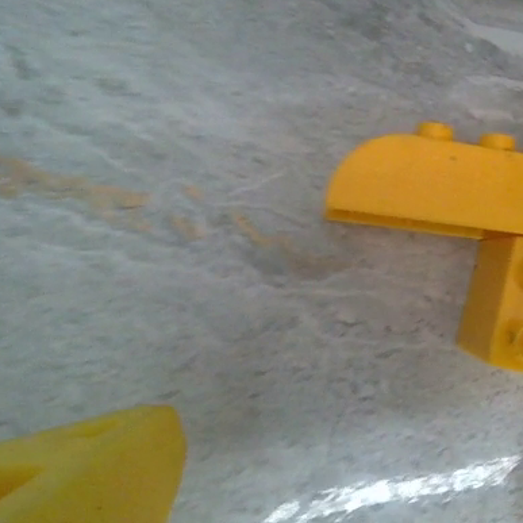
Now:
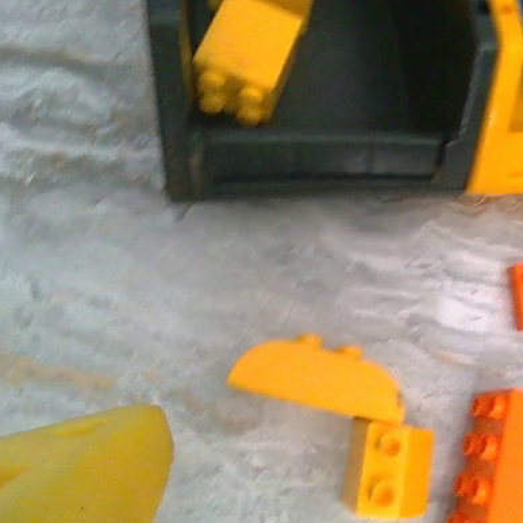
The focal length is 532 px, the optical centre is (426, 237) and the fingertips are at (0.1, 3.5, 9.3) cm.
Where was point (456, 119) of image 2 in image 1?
out of view
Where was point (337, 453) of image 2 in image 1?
[456, 306]
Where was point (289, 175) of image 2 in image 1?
out of view
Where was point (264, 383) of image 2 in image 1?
[374, 194]
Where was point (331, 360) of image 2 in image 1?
[474, 155]
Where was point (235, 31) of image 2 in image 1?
out of view
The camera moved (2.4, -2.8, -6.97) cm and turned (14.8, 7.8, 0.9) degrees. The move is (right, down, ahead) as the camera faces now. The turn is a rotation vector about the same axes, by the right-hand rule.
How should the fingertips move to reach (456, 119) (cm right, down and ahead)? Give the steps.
In image 1: out of view, so can't triangulate
Depth by eye ≈ 21.7 cm
Right of the camera = (x − centre x) × depth / focal length = (456 − 426) × 21.7 / 532 = 1.2 cm
Down from the camera = (y − centre y) × depth / focal length = (119 − 237) × 21.7 / 532 = -4.8 cm
Offset = (right, down, depth) − fingertips = (1.2, -4.8, 21.7) − (0.1, 3.5, 9.3) = (1.1, -8.3, 12.4) cm
If I closed now, would that point be between the fingertips? no
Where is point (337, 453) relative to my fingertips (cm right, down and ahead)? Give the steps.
In image 1: (456, 306)
Lens distortion: small
With the camera's turn undone = (456, 306) rotated by (-14.8, -7.8, -0.9) degrees = (385, 454)
Shift in x = 385 − 337 = 48 px
Pixels from centre = 385 − 426 = -41 px
Depth = (focal length × move right − pixels from centre × move ahead) / shift = (532 × 2.4 − (-41) × (-6.97)) / 48 = (1276.8 − 285.77) / 48 = 991.03 / 48 = 20.6 cm
Right of the camera = (x − centre x) × depth / focal length = (337 − 426) × 20.6 / 532 = -3.4 cm
Down from the camera = (y − centre y) × depth / focal length = (453 − 237) × 20.6 / 532 = 8.4 cm
Offset = (right, down, depth) − fingertips = (-3.4, 8.4, 20.6) − (0.1, 3.5, 9.3) = (-3.5, 4.9, 11.3) cm
If I closed now, would that point be between the fingertips? no
